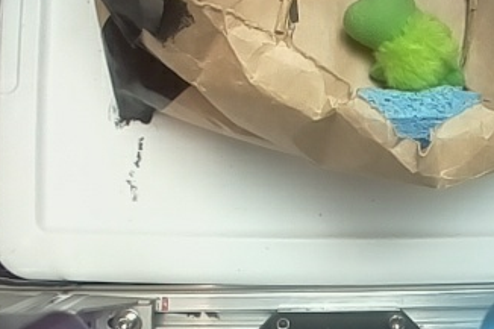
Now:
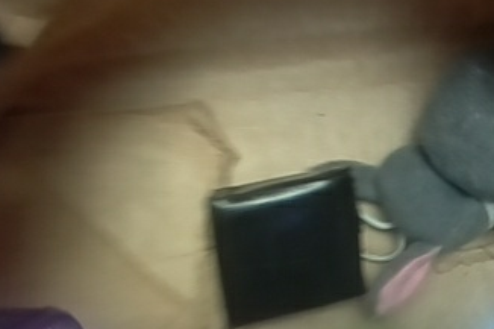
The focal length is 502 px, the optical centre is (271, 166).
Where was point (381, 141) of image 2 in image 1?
out of view
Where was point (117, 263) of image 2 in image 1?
out of view
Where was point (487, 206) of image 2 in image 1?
out of view
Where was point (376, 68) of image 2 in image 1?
out of view
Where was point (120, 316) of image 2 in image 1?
out of view
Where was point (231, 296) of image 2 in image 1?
out of view
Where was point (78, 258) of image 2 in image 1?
out of view
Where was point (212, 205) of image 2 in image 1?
out of view
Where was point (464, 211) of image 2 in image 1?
out of view
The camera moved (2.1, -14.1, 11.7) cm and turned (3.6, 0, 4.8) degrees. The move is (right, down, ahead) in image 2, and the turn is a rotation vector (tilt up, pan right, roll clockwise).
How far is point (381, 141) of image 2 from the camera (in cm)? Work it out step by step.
Same point in image 1: out of view, so can't triangulate
Estimated depth: about 18.0 cm
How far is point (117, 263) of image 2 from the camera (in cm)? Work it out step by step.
Same point in image 1: out of view, so can't triangulate
Estimated depth: about 17.6 cm
